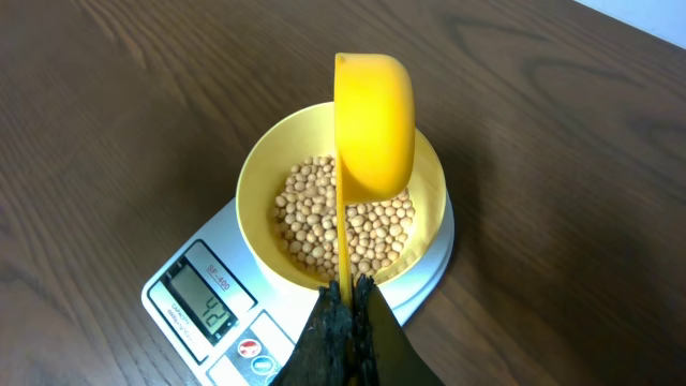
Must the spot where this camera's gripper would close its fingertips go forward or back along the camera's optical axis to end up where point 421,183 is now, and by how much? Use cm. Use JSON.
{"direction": "forward", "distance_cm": 12.0}

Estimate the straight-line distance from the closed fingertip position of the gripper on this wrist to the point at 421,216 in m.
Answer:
0.132

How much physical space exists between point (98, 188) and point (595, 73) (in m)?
0.464

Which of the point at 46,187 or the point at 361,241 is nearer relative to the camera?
the point at 361,241

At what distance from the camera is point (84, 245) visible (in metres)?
0.284

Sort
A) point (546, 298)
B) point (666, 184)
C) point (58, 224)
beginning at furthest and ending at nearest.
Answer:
point (58, 224) → point (666, 184) → point (546, 298)

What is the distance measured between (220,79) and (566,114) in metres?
0.325

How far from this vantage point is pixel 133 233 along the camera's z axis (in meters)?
0.285

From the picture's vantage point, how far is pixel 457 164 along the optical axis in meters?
0.291

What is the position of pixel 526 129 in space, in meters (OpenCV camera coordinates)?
(0.163, -0.054, 0.301)

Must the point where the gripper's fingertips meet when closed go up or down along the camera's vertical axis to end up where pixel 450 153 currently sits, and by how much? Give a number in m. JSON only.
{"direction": "up", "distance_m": 0.066}

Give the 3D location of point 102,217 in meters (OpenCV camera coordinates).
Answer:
(-0.202, 0.022, 0.293)

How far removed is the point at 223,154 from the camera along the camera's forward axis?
0.310m

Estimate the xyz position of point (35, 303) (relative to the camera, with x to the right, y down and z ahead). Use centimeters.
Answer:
(-23.6, 8.8, 26.7)

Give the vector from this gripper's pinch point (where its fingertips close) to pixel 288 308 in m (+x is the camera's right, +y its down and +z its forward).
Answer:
(-0.034, 0.043, 0.137)

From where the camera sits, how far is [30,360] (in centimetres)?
25.1

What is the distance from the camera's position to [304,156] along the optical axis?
24.2 centimetres

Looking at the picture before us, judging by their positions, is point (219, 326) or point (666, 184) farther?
point (666, 184)

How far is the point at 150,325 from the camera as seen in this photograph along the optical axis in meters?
0.256

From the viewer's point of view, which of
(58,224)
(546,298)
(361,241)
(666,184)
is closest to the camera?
(361,241)

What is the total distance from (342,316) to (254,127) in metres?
0.266

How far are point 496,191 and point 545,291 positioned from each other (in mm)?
81

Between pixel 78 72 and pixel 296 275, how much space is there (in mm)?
346

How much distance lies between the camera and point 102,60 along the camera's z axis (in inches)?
14.44

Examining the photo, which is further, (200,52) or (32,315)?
(200,52)

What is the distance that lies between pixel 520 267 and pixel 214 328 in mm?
222

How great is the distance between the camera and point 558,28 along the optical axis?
0.345 metres
